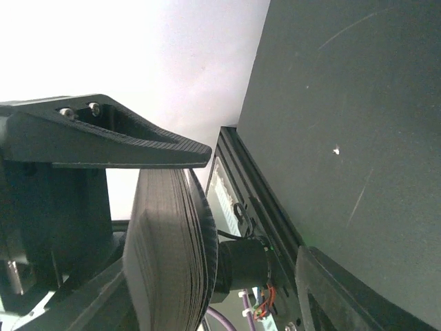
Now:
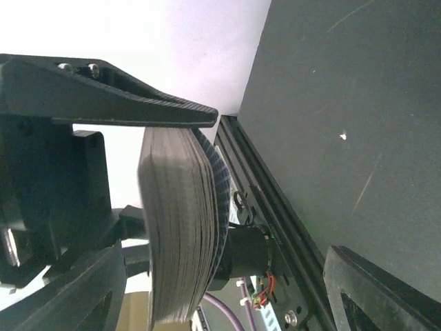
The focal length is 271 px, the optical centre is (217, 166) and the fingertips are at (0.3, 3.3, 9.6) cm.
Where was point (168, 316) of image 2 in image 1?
out of view
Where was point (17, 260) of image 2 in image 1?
[21, 289]
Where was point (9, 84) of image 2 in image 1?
[13, 135]
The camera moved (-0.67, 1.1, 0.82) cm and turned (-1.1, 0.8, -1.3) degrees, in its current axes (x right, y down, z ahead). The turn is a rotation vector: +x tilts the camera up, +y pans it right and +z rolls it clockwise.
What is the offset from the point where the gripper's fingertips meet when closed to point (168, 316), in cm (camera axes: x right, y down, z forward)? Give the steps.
In image 1: out of view, so can't triangulate
Depth ≈ 8.8 cm
Right of the camera = (x - centre x) × depth / focal length = (168 - 217) × 8.8 / 271 = -1.6 cm
Down from the camera = (y - centre y) × depth / focal length = (316 - 166) × 8.8 / 271 = 4.9 cm
Offset = (right, down, depth) - fingertips = (-1.6, 4.9, 8.8) - (0.3, 3.3, 9.6) = (-1.9, 1.6, -0.8) cm
Between the fingers? maybe
